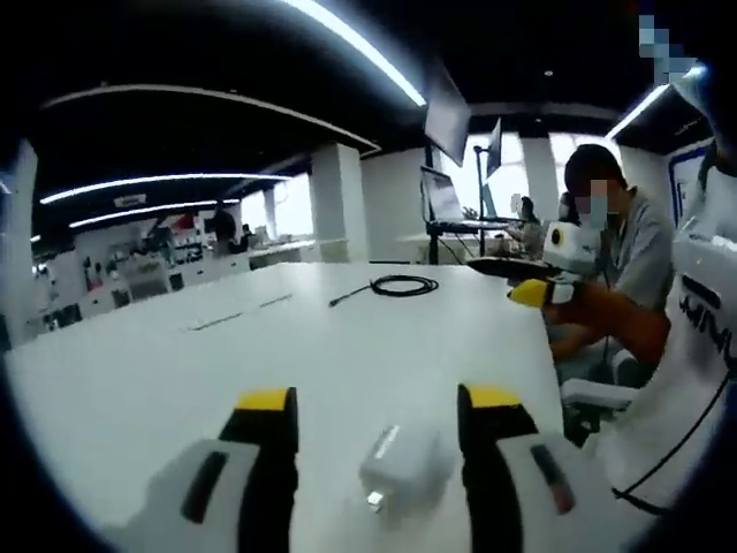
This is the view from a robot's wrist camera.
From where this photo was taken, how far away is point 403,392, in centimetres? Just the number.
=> 22.1
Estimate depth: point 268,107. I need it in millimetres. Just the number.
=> 2448
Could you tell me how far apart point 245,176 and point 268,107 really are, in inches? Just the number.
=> 114.3
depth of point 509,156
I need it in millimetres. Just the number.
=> 3984
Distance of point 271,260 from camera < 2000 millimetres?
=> No
